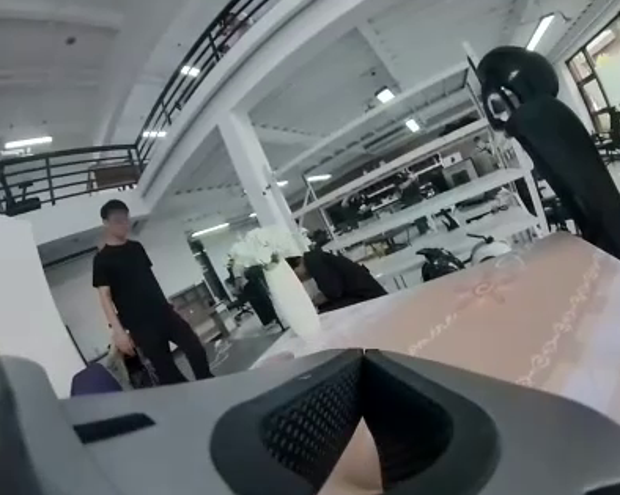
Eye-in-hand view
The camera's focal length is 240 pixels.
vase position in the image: <288, 294>
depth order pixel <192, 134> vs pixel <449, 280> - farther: Pixel <192, 134>.
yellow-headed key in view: No.
